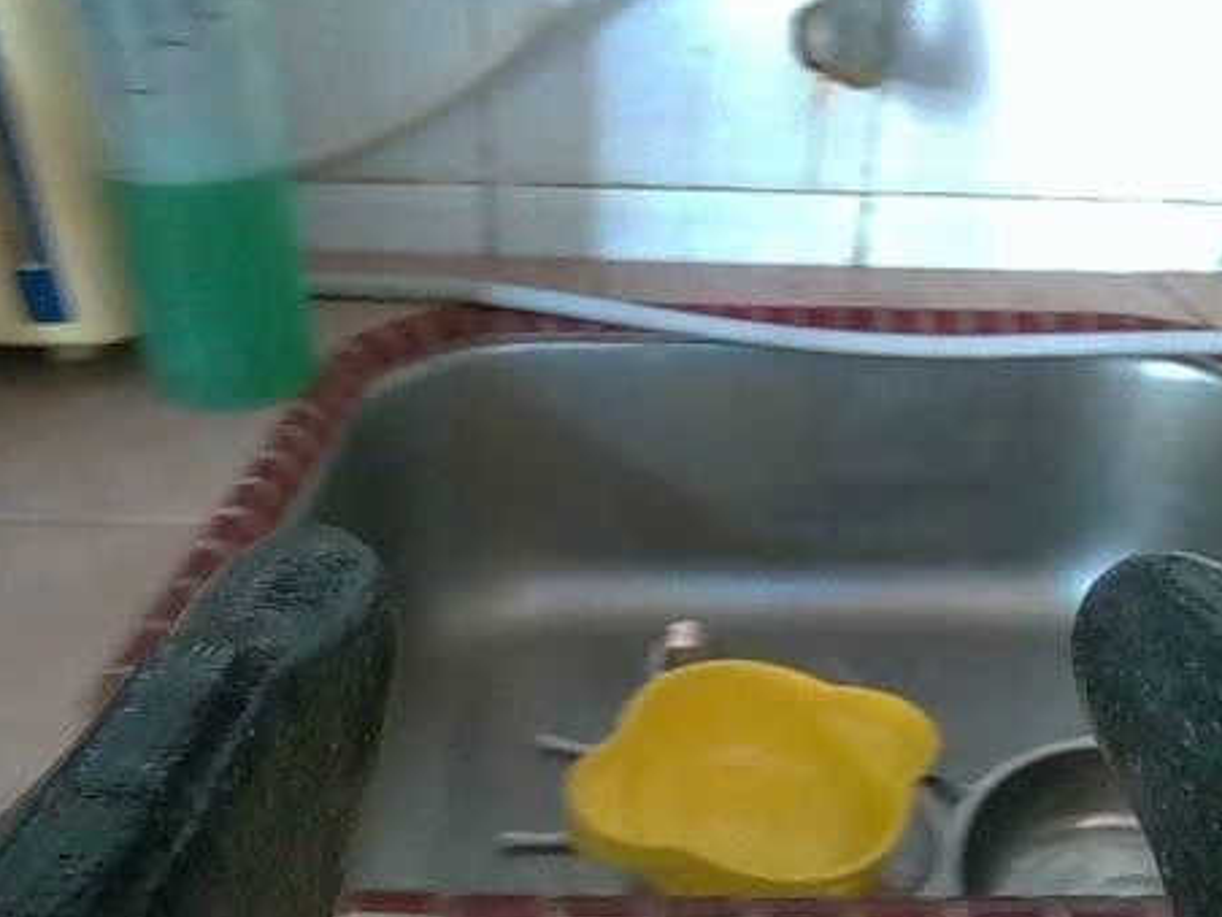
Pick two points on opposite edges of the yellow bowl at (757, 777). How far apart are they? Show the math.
Real size ≈ 13.0 cm
Opposite edges: (566, 777), (925, 777)
Size in pixels = 925 - 566 = 359 px
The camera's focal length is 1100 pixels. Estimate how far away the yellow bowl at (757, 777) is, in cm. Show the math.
Distance from the camera = focal length · real size / size in pixels = 1100 · 13.0 / 359 = 39.8 cm
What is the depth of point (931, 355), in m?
0.472
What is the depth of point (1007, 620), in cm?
52.9
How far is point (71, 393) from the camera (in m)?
0.393
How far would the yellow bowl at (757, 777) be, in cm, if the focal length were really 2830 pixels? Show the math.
Distance from the camera = focal length · real size / size in pixels = 2830 · 13.0 / 359 = 102.5 cm
